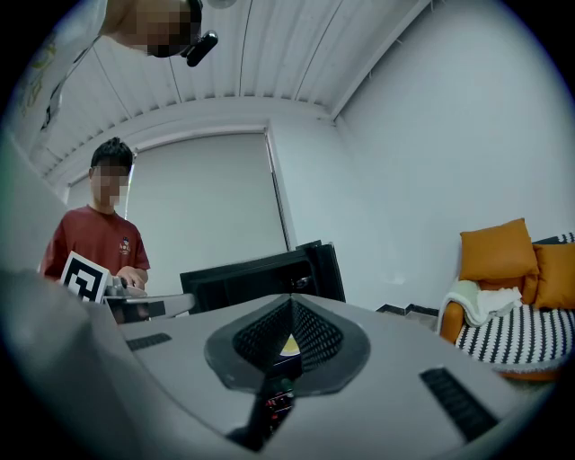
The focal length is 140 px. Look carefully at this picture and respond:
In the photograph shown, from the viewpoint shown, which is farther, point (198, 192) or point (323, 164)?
point (323, 164)

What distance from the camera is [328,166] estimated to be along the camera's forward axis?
1421 millimetres

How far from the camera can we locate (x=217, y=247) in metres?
1.156

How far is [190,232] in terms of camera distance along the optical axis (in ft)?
3.583

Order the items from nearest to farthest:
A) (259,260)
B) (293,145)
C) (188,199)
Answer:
(259,260)
(188,199)
(293,145)

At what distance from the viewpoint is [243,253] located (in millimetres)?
1227

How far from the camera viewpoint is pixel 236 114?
1.226 meters

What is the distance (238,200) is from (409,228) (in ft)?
5.600

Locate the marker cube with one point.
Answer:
(85, 278)

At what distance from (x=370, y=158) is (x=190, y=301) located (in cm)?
184.9

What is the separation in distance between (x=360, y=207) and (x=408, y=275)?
35.58 inches

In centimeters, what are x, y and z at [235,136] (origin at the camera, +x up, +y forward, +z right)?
(112.5, 141.1, -65.6)

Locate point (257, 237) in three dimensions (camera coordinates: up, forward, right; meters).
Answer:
(-0.089, 1.294, -0.312)

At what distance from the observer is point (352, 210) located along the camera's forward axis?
1.386 m

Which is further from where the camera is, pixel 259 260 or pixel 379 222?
pixel 379 222

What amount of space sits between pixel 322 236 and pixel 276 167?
85.8 cm

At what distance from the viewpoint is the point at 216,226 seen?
3.885 feet

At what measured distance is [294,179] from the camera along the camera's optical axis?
1.264 m
